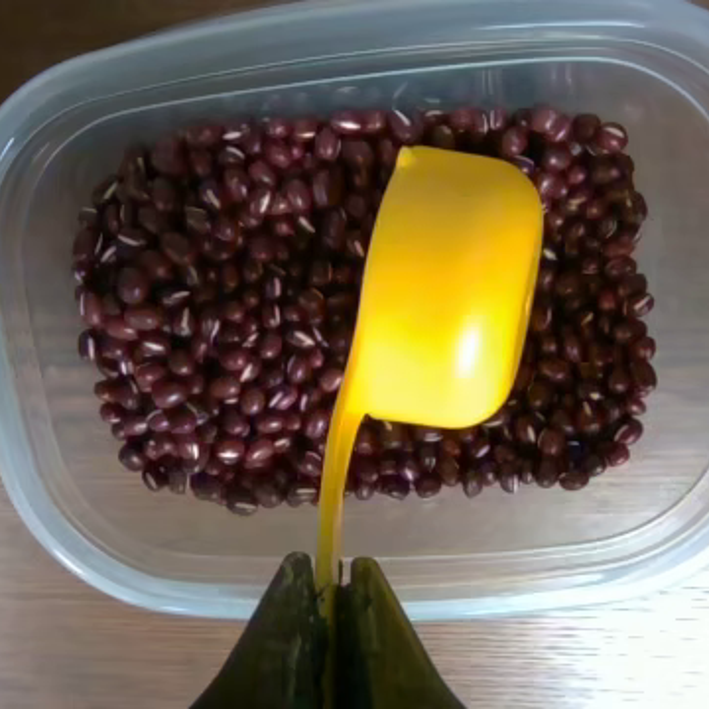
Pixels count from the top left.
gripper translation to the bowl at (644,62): right 8.2 cm, up 7.1 cm, forward 11.7 cm
